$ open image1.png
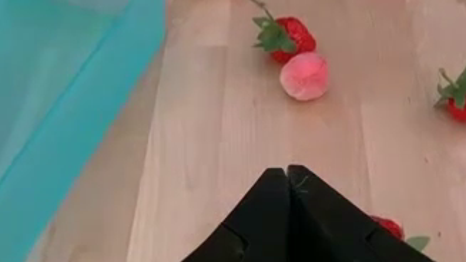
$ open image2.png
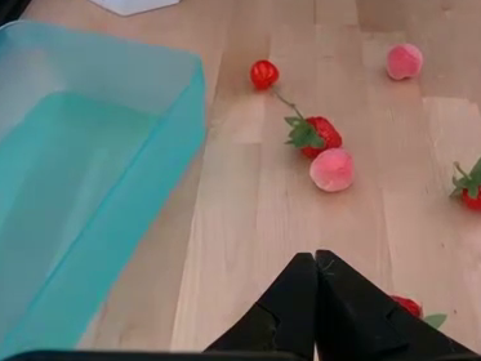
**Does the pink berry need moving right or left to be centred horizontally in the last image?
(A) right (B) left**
(B)

